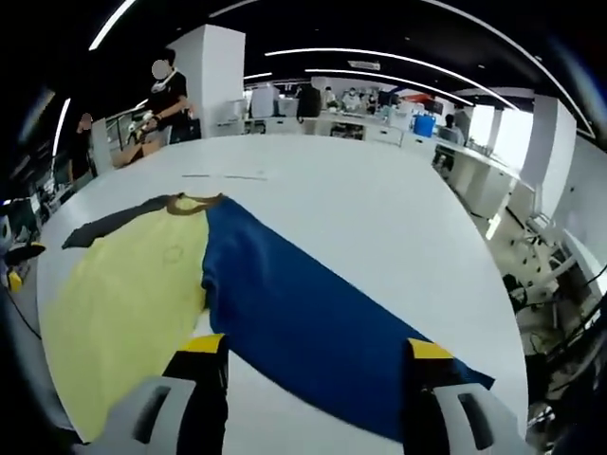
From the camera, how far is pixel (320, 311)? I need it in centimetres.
16.6 cm.
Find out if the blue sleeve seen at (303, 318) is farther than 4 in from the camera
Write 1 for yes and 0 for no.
1
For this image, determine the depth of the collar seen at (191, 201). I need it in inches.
Estimated at 12.8 in.
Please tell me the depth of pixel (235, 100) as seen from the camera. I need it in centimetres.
Maybe 206.1 cm.
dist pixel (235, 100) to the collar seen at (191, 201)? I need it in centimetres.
Just about 267.8 cm.
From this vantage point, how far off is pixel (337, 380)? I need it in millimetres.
Around 120 mm.
